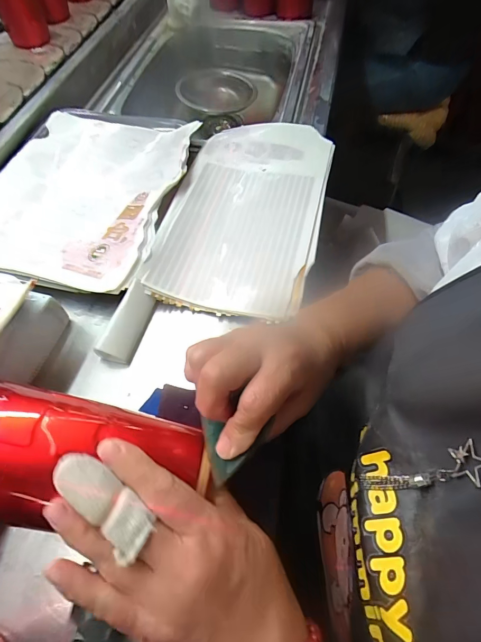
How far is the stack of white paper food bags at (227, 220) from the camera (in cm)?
48.6
